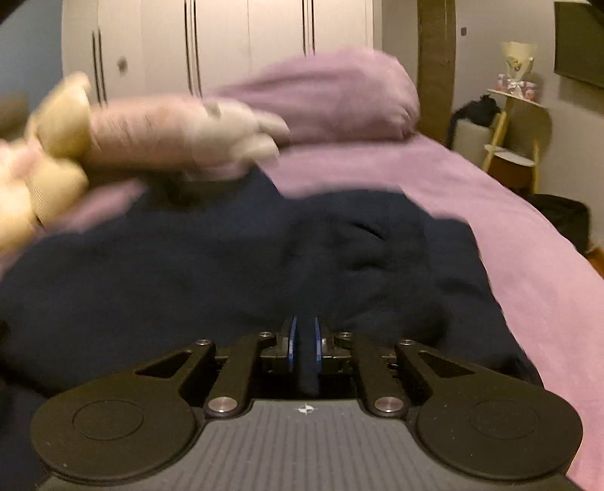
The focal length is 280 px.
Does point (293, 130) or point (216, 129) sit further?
point (293, 130)

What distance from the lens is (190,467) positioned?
0.036 m

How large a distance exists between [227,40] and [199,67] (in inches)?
10.55

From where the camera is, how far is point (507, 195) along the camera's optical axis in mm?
382

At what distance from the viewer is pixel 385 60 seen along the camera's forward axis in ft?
1.871

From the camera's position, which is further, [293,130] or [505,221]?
[293,130]

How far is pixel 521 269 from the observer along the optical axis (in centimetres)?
23.2

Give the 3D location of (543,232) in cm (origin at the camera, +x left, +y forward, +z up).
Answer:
(-32.9, 28.9, 3.2)

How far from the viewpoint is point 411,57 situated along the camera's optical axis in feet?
8.986

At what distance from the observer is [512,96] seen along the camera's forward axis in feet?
3.718

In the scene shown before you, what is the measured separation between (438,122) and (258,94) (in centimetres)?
285.6

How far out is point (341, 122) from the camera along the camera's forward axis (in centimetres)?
56.4

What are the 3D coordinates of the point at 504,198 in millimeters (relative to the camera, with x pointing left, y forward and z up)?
(-319, 369, 92)

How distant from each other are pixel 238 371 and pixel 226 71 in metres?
2.011

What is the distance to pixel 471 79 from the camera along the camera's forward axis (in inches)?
74.77

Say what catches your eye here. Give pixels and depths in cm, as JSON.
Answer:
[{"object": "small yellow side table", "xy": [513, 151], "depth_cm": 149.6}]

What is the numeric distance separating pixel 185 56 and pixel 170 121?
1570 mm

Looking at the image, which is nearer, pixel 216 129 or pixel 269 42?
pixel 216 129
